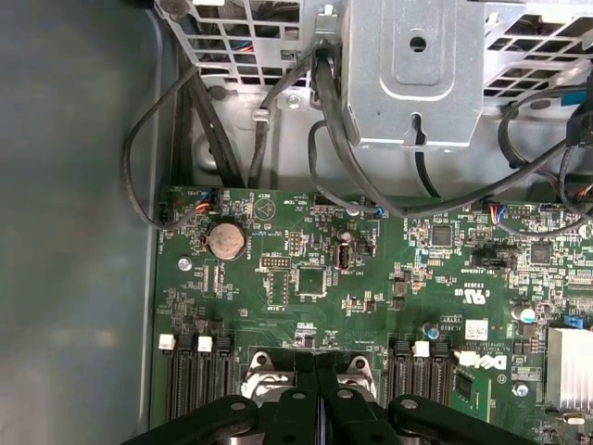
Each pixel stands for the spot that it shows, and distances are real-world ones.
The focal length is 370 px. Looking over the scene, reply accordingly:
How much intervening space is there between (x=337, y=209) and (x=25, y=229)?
0.147 metres

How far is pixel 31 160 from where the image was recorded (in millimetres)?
108

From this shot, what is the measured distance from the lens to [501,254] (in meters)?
0.210

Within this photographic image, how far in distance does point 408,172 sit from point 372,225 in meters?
0.042

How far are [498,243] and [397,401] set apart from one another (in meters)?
0.139

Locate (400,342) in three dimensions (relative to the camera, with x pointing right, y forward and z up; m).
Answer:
(0.056, 0.192, -0.061)

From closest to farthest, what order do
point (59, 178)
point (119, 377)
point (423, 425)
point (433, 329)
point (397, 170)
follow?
point (423, 425) → point (59, 178) → point (119, 377) → point (433, 329) → point (397, 170)

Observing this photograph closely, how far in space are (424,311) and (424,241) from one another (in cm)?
4.0

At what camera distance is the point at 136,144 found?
18.2 centimetres

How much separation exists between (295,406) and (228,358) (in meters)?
0.106

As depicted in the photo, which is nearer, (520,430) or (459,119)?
(459,119)

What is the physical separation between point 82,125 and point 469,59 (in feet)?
0.469

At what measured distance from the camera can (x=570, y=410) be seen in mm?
208

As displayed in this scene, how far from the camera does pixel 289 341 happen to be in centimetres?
20.9

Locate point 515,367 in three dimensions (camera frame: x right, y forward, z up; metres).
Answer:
(0.127, 0.209, -0.081)

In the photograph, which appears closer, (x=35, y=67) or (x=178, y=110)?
(x=35, y=67)

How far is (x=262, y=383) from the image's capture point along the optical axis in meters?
0.201

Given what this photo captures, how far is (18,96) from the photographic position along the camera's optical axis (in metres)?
0.101

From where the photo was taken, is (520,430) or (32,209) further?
(520,430)

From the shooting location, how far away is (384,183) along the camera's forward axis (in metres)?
0.223

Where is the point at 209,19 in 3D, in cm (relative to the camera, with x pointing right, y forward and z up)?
(-3.5, 15.2, 8.6)

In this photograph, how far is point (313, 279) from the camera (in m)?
0.210

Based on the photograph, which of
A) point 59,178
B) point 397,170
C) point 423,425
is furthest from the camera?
point 397,170
